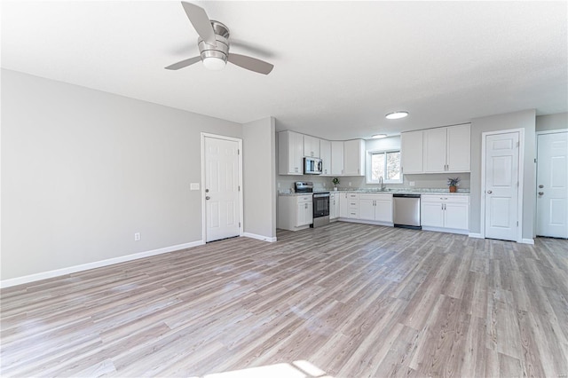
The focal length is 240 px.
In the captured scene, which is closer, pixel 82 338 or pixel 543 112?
pixel 82 338

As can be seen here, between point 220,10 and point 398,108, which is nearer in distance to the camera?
point 220,10

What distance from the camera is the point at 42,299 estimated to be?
2414 millimetres

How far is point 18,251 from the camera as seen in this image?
9.04 feet

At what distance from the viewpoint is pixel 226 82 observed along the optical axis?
310 cm

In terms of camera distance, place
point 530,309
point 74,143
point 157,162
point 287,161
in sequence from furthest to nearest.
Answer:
1. point 287,161
2. point 157,162
3. point 74,143
4. point 530,309

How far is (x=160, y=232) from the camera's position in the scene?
3.94m

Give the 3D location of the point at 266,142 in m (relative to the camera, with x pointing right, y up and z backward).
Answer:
(-0.35, 0.94, -4.75)

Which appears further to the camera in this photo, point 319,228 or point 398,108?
point 319,228

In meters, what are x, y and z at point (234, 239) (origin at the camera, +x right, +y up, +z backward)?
(-1.02, -1.04, -4.91)

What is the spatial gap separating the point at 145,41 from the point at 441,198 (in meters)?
6.05

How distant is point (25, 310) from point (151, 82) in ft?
9.03

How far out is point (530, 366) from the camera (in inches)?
58.0

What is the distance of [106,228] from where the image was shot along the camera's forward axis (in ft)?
11.1

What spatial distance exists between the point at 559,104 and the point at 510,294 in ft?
12.2

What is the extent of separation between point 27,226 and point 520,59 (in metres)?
5.85

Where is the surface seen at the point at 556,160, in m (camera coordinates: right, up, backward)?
(5.27, 0.56, -4.59)

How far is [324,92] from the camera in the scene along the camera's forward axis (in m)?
3.45

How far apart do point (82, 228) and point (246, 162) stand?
2936mm

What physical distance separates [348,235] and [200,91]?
4.02m

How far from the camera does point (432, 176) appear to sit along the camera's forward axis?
6059 millimetres

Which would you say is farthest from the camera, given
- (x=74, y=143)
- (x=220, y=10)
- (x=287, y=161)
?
(x=287, y=161)

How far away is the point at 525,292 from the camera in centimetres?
247
